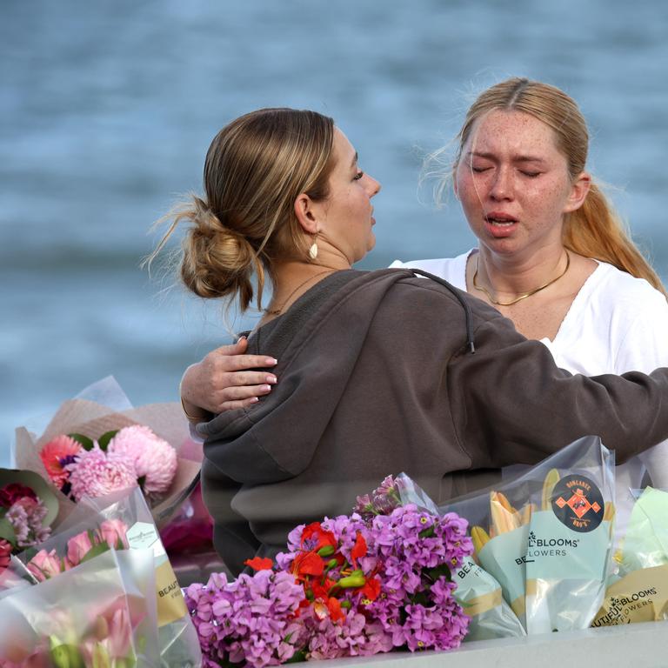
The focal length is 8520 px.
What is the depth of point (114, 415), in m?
11.171
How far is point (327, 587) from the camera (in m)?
10.367
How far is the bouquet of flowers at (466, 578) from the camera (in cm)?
1041.6
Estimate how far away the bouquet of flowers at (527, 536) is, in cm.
1043.2
